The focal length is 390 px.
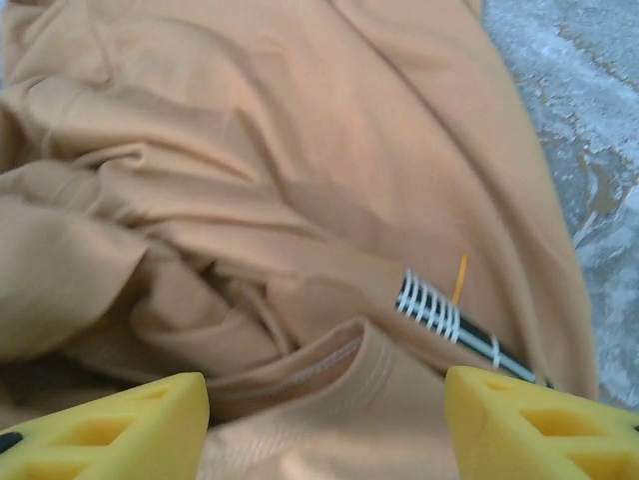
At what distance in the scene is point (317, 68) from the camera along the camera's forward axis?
0.185 metres

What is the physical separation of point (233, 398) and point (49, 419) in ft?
0.261

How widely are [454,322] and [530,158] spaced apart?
0.081 m

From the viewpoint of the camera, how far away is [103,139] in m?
0.169

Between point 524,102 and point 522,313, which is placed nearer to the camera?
point 522,313

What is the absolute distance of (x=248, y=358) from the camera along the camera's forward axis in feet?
0.473

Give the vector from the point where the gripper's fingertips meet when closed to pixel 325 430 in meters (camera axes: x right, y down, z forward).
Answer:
(0.001, 0.026, 0.032)

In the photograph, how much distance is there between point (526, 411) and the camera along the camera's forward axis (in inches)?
2.76

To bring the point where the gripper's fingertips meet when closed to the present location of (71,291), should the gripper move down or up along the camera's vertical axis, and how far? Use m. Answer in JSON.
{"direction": "up", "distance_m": 0.019}

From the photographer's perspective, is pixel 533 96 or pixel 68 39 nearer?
pixel 533 96

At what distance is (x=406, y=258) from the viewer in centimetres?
17.4

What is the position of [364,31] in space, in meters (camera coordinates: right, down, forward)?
(0.021, -0.099, 0.184)

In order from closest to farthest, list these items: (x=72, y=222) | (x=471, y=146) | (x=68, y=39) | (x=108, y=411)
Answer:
(x=108, y=411), (x=72, y=222), (x=471, y=146), (x=68, y=39)

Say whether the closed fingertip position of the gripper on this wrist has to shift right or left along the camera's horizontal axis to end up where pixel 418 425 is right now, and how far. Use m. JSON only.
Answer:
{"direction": "right", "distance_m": 0.032}

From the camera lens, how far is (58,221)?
125mm

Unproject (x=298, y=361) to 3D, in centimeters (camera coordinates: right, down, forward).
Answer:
(-0.8, 4.3, 13.9)

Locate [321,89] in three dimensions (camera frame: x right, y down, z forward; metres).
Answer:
(0.001, -0.071, 0.184)

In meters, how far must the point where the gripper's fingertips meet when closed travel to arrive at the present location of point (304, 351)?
0.046

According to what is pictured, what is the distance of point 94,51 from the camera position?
23.4 cm

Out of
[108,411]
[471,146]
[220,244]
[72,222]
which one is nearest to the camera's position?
[108,411]

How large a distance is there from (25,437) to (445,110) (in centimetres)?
17.7

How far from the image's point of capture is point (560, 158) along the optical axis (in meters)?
0.174

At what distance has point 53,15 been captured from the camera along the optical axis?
0.245m

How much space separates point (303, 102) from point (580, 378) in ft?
0.547

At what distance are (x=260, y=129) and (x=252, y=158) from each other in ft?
0.068

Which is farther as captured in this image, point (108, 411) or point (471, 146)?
point (471, 146)

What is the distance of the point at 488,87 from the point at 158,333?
170mm
